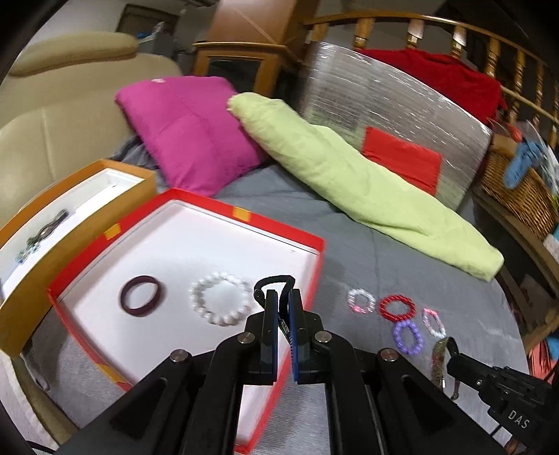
1. Can you see the magenta pillow?
Yes.
2. Locate the silver foil board and estimate the distance from the camera (centimetres).
384,104, 75.7 centimetres
3. how far is pixel 310,324 from pixel 288,153 in real life
(in centimetres) Just the number.
39.7
4. red tray visible?
Yes.
5. How long would a straight line from the long green pillow at pixel 349,181 to pixel 279,190 be in centimetres? Just the number.
15.7
6. Out of pixel 441,152 and pixel 223,223, which one is the farther away?
pixel 441,152
